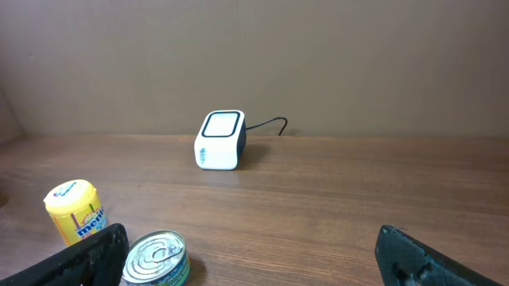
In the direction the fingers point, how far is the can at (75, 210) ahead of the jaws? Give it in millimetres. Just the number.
181
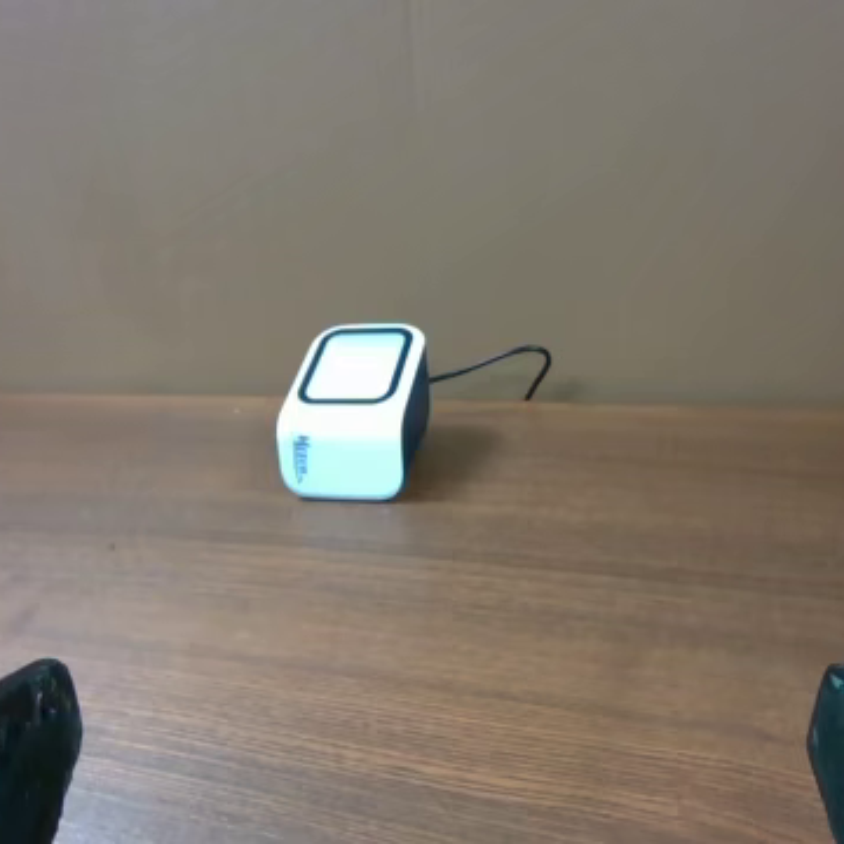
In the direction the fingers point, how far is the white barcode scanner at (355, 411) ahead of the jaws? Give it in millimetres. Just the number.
394
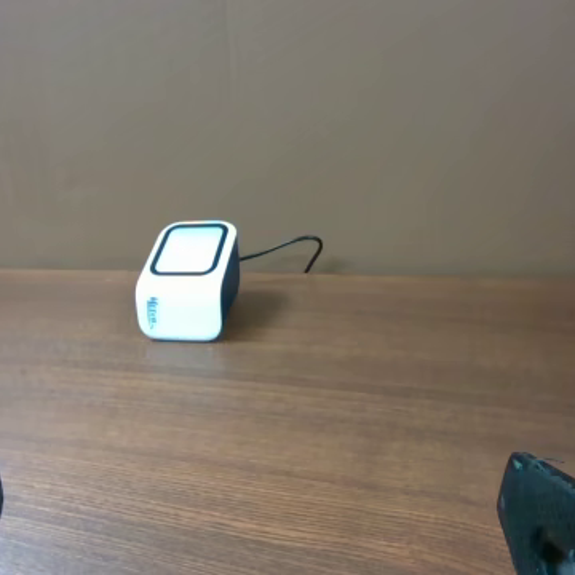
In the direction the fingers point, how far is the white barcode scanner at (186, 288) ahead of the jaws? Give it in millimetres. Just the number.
386
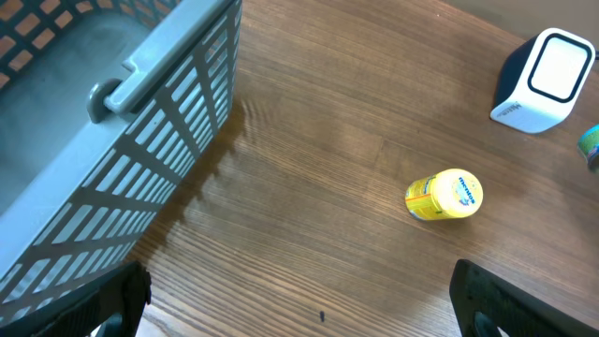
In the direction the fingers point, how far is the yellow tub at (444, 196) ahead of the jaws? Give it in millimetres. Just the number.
224
